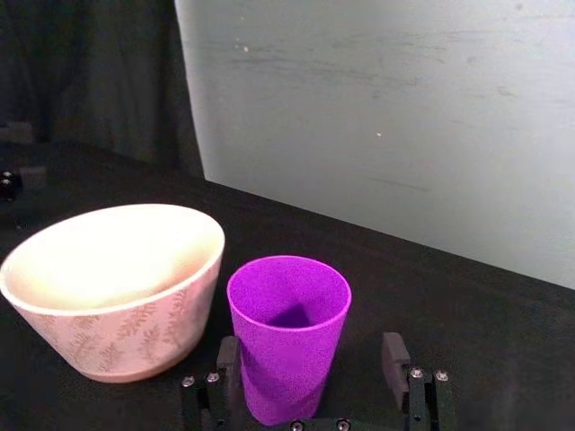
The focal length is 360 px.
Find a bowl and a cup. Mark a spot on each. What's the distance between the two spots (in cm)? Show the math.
Bowl: pixel (112, 283), depth ≈ 28.7 cm
Cup: pixel (290, 301), depth ≈ 22.2 cm
Difference in the image plane ≈ 14.4 cm
Depth difference = 28.7 - 22.2 = 6.5 cm
Straight-line distance = √(difference in the image plane² + depth difference²) = √(14.4² + 6.5²) = 15.8 cm
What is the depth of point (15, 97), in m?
0.714
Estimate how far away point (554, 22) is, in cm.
48.7
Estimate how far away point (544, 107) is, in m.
0.524
